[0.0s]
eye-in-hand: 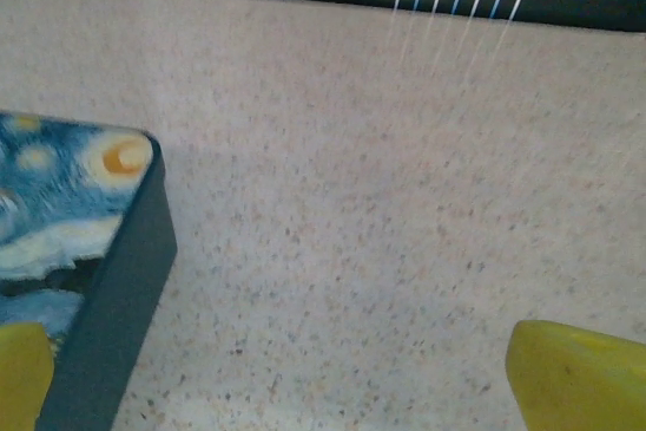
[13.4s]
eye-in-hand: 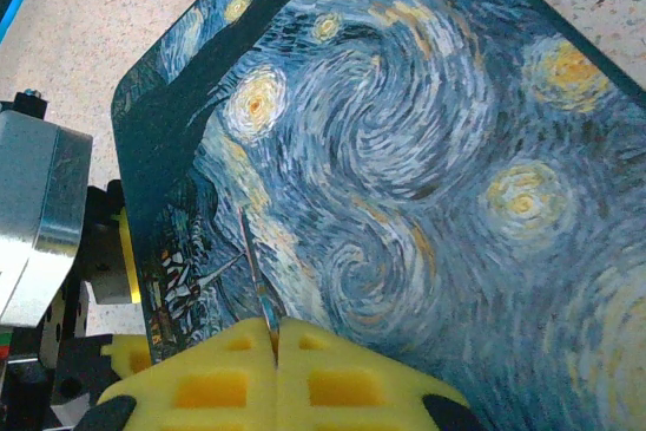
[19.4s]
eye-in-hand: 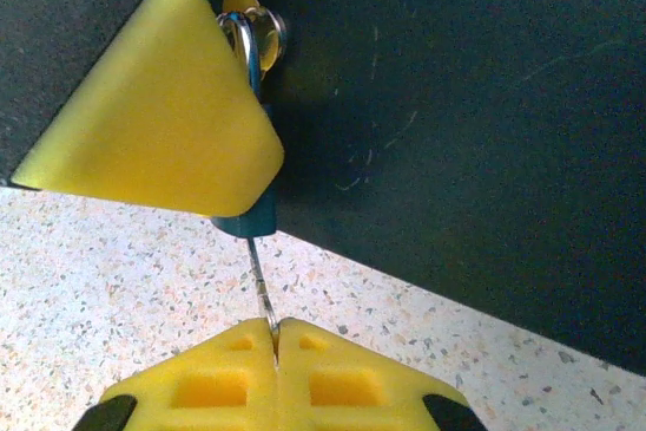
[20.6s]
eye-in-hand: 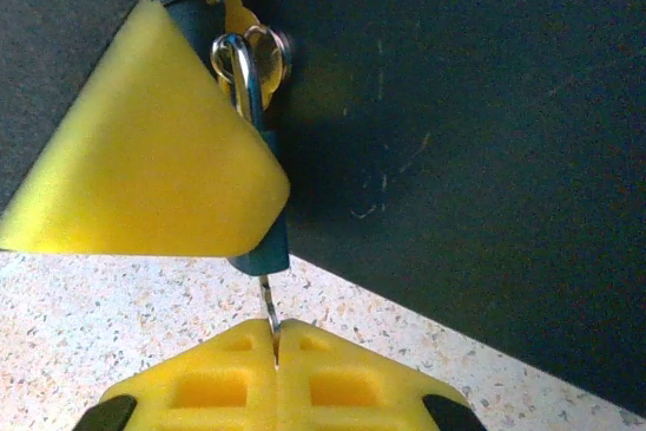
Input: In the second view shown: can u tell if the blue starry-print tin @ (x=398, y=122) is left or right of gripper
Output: right
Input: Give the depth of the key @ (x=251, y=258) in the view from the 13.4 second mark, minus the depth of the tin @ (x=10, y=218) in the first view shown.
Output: -2.2 inches
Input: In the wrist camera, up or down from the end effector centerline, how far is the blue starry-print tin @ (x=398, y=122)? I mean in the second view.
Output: up by 1.5 inches
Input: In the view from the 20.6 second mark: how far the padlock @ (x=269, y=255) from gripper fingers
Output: about 1.0 inches
